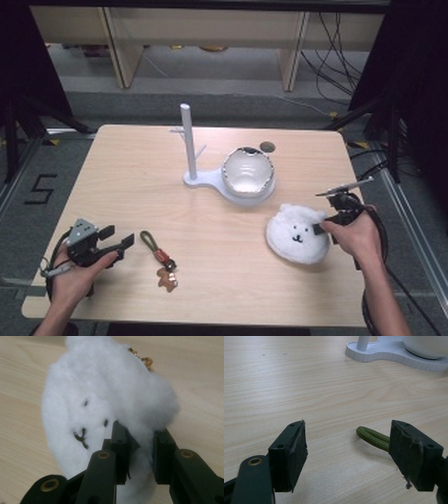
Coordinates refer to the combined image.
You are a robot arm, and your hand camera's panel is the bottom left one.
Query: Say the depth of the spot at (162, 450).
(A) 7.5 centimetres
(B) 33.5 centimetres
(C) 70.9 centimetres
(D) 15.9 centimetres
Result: A
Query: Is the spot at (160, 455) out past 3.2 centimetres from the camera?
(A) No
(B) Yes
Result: B
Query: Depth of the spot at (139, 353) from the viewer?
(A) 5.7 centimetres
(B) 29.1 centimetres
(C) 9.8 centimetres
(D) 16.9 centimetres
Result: D
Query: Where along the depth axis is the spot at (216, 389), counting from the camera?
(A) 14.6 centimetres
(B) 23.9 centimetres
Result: A
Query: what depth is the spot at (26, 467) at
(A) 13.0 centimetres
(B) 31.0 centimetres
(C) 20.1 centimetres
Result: C
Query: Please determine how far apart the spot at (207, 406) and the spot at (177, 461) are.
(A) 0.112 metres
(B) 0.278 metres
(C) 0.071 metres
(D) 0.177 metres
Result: A
